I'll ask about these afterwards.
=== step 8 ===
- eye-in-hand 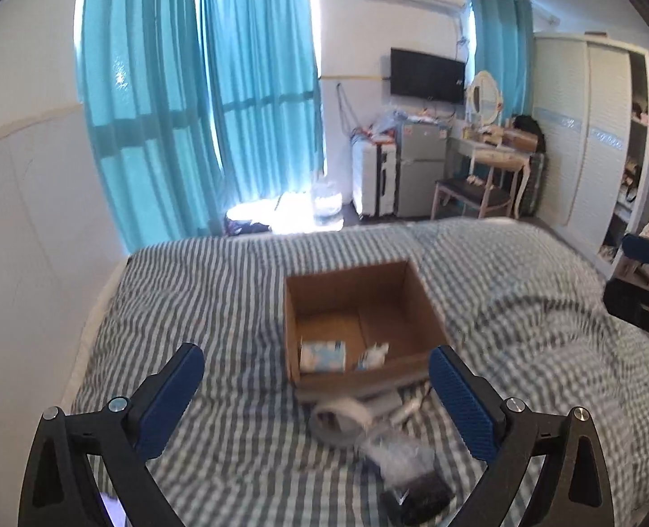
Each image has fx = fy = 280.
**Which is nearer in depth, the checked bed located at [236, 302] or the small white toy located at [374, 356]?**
The small white toy

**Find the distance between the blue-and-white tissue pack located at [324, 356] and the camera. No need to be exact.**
42 cm

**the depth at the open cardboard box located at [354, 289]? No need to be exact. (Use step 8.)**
49 cm

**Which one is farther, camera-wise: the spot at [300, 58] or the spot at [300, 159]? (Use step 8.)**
The spot at [300, 159]

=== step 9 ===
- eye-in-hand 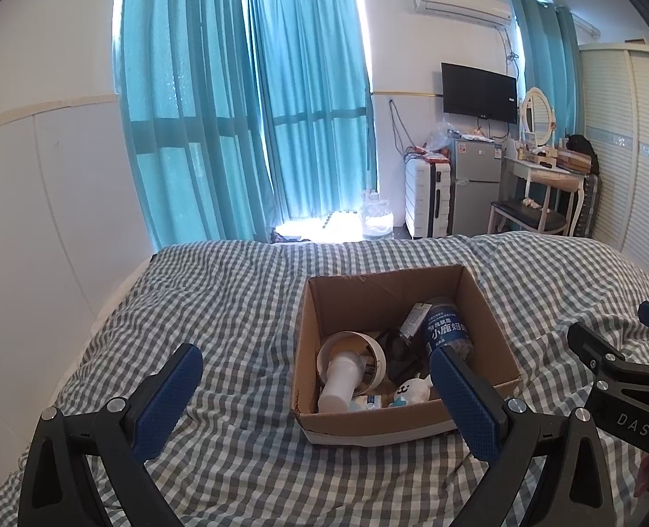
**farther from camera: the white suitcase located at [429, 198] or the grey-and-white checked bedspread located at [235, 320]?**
The white suitcase

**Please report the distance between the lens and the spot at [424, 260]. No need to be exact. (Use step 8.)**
59 cm

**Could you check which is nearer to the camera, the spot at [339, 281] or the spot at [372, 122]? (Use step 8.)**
The spot at [339, 281]

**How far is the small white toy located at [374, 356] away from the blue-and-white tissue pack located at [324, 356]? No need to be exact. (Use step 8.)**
8 cm

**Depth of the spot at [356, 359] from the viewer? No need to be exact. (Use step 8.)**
43 cm

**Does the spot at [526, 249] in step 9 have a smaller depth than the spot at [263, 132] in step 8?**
Yes

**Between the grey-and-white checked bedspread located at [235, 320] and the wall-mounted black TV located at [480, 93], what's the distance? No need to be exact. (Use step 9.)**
239 cm

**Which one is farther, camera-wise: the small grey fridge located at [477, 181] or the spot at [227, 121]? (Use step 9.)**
The small grey fridge located at [477, 181]

